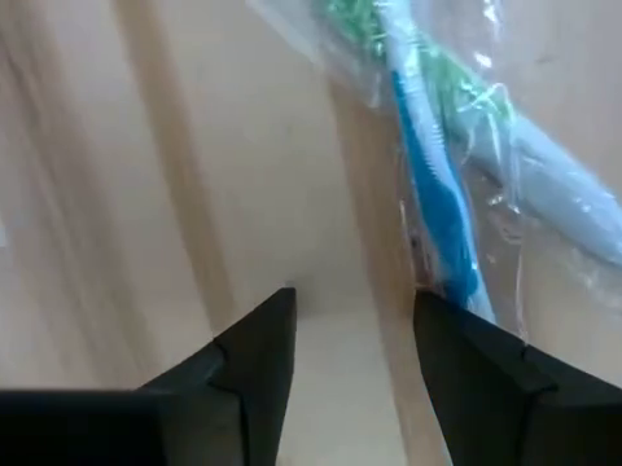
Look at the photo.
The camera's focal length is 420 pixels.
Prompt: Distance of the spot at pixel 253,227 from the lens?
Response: 10.3cm.

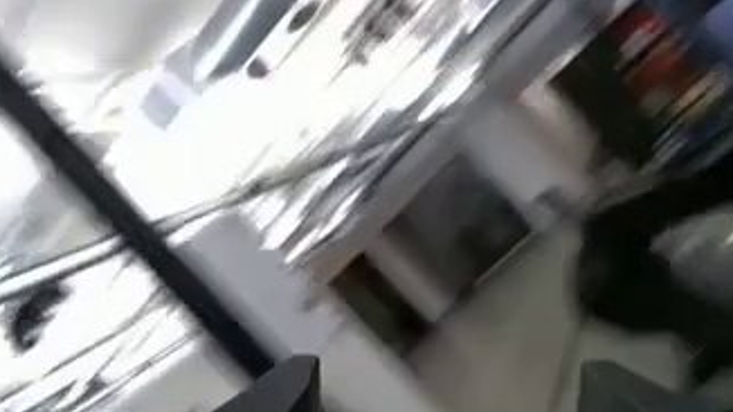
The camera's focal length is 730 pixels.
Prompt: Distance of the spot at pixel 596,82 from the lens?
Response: 402.2cm.

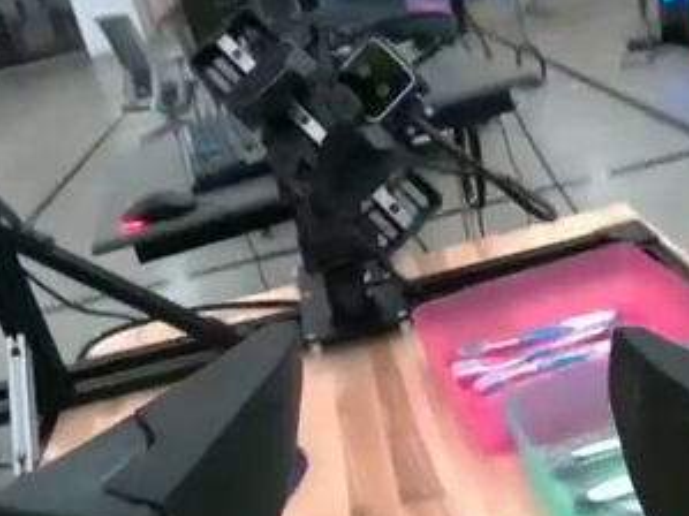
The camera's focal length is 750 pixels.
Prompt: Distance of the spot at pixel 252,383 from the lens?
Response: 8.4cm.

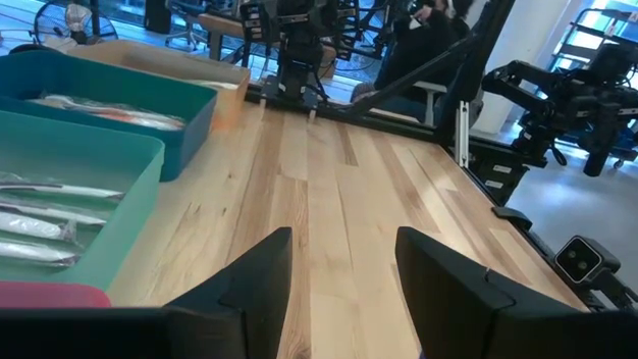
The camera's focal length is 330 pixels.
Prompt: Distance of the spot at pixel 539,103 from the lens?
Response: 76.4cm.

